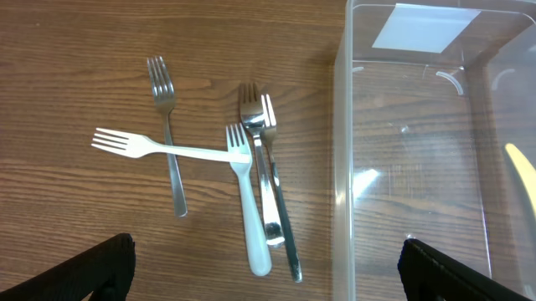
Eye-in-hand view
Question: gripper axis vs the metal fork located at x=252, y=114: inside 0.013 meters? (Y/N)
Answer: N

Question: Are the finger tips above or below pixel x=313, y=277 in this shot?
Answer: The finger tips appear above pixel x=313, y=277 in the shot.

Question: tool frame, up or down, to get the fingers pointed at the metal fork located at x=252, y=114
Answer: In the end effector's frame, the vertical direction toward the metal fork located at x=252, y=114 is down.

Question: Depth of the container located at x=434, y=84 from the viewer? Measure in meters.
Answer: Somewhere near 0.328 meters.

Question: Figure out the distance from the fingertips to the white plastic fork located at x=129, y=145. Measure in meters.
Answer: approx 0.265 meters

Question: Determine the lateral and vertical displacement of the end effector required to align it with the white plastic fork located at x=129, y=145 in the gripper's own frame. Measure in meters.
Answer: Move 0.157 meters to the left and 0.056 meters down.

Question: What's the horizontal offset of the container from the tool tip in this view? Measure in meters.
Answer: 0.201 meters to the right or so.

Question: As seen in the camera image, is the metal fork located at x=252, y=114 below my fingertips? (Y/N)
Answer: N.

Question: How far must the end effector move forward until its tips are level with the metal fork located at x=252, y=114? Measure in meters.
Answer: Roughly 0.224 meters.

